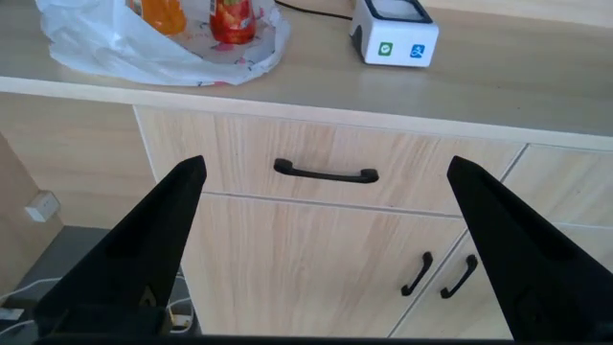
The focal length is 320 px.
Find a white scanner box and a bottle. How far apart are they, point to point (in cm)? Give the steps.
White scanner box: pixel (395, 29), depth: about 40.5 cm
Bottle: pixel (233, 17), depth: about 41.9 cm
Offset in the image plane: about 21.3 cm
Depth offset = 41.9 - 40.5 = 1.4 cm
Straight-line distance = sqrt(offset in the image plane^2 + depth offset^2) = sqrt(21.3^2 + 1.4^2) = 21.3 cm
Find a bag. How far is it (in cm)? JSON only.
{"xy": [105, 42], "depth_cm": 28.2}
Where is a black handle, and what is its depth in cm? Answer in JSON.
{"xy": [283, 166], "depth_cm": 38.1}
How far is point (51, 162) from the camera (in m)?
1.02
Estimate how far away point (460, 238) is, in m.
0.48
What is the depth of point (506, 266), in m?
0.10
